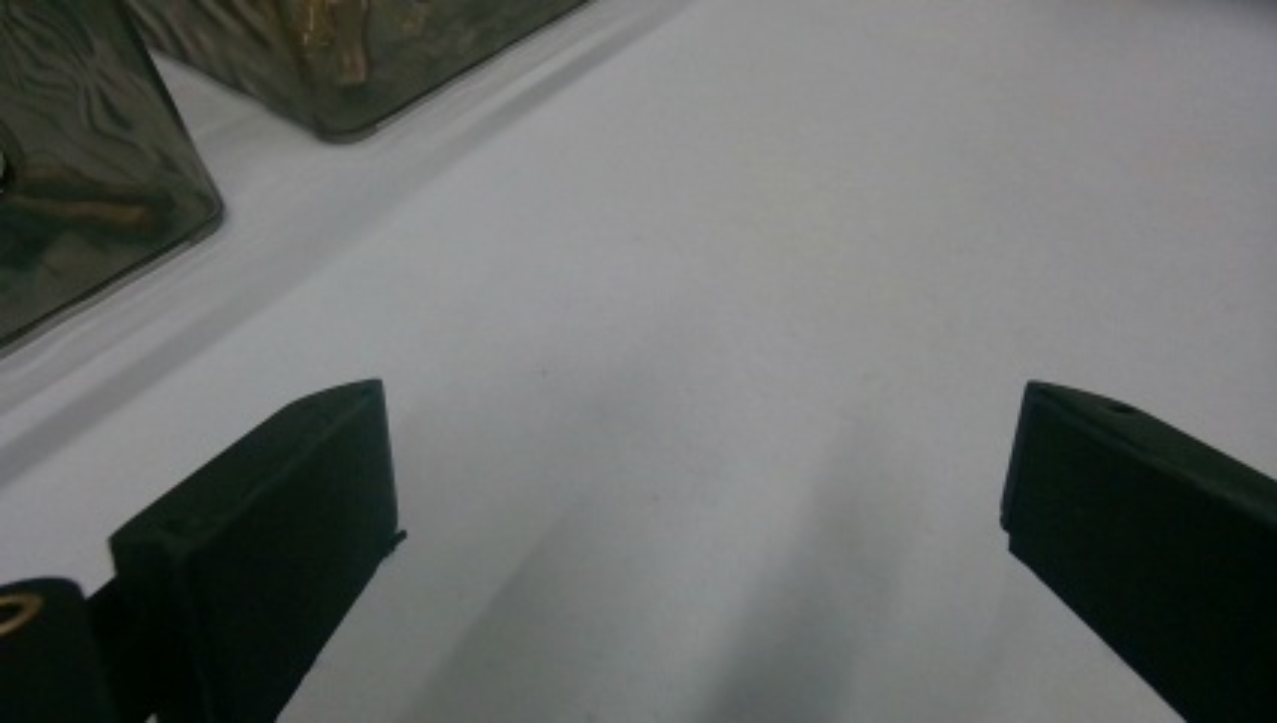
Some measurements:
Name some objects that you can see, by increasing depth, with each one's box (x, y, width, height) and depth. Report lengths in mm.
transparent plastic container: [0, 0, 223, 346], 147 mm
transparent plastic container: [126, 0, 458, 142], 183 mm

